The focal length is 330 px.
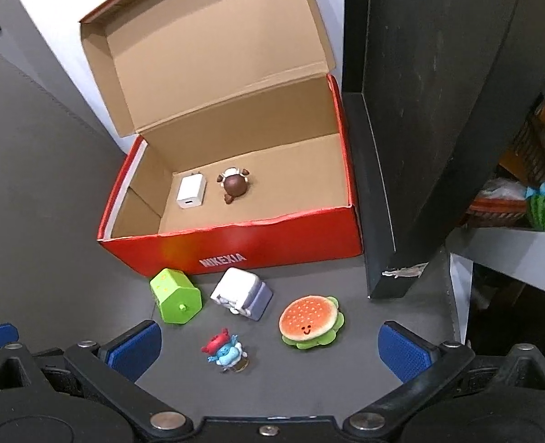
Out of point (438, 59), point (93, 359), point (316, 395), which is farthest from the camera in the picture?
point (316, 395)

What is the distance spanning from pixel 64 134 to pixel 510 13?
1.774ft

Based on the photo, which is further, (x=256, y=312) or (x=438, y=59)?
(x=256, y=312)

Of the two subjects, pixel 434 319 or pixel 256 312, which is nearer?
pixel 434 319

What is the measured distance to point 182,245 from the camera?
370 millimetres

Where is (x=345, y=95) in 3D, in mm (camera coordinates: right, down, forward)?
(119, -208, 526)

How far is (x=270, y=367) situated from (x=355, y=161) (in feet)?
0.945

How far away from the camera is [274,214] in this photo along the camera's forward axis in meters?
0.454

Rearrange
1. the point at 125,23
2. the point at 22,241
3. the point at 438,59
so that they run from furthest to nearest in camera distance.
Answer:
the point at 125,23
the point at 22,241
the point at 438,59

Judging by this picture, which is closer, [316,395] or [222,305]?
[316,395]

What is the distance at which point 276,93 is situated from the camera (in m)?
0.437

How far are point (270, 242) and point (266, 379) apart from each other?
144mm

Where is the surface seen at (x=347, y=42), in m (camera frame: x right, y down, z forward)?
(0.111, -0.267, 0.450)

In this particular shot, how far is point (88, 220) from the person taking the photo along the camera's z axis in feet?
1.461

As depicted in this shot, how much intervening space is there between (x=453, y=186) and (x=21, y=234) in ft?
1.504

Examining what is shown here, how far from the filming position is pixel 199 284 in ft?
1.424

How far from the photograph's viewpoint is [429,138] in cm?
26.0

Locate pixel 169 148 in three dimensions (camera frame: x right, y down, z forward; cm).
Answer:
(-16.8, -12.1, 53.3)

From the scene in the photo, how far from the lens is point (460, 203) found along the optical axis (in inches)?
7.57

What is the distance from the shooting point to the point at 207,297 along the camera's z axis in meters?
0.420

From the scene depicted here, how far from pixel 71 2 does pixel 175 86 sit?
0.257 metres

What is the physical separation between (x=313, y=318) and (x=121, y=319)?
10.83 inches

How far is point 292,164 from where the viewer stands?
49.2 cm
